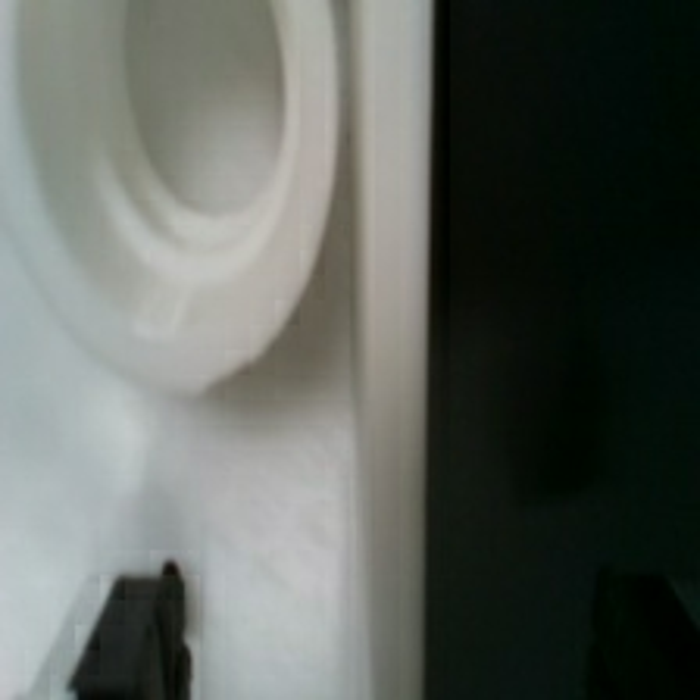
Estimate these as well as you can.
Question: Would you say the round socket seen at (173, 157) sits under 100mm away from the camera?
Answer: Yes.

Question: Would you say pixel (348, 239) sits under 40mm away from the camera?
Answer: No.

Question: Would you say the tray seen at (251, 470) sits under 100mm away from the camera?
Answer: Yes.

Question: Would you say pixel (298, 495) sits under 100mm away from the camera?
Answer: Yes.

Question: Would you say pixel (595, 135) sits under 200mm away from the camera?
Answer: Yes.

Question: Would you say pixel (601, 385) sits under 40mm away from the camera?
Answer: No.

